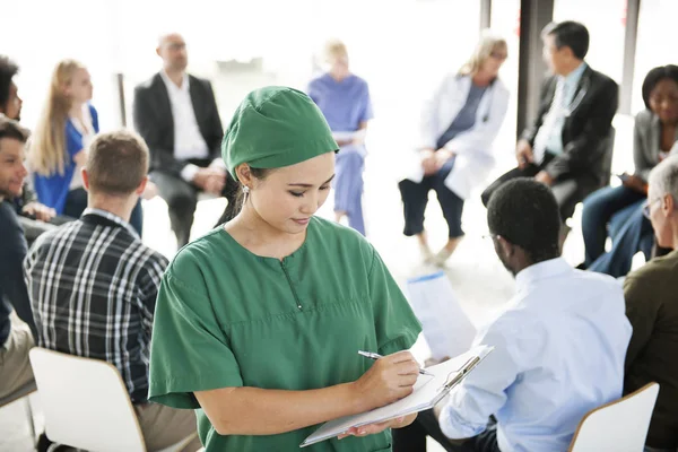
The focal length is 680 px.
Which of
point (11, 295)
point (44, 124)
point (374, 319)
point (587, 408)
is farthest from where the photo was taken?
point (44, 124)

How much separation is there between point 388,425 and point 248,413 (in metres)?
0.28

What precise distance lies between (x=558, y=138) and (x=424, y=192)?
3.14 ft

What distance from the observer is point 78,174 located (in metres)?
3.88

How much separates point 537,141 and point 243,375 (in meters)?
3.35

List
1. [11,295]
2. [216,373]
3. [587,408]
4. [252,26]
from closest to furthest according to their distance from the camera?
[216,373]
[587,408]
[11,295]
[252,26]

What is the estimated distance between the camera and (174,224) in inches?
168

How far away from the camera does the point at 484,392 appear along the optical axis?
1695 mm

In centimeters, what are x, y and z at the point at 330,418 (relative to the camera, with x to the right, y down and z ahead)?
(-2, 35, 122)

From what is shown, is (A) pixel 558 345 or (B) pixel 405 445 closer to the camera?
(A) pixel 558 345

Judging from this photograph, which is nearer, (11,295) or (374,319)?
(374,319)

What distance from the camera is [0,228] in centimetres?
243

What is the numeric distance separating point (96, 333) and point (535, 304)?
3.94 feet

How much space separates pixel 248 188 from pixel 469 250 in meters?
3.72

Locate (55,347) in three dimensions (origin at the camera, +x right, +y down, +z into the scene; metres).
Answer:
(-0.84, 0.36, 2.02)

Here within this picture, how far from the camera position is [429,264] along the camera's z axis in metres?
4.57

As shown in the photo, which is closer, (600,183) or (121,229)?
(121,229)

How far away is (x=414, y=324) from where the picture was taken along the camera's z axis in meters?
1.45

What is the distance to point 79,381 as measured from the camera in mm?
1868

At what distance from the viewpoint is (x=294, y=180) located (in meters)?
1.21

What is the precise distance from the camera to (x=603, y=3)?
192 inches

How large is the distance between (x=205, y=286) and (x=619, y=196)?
3072mm

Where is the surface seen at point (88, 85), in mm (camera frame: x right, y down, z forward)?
(-1425, -801, 3883)
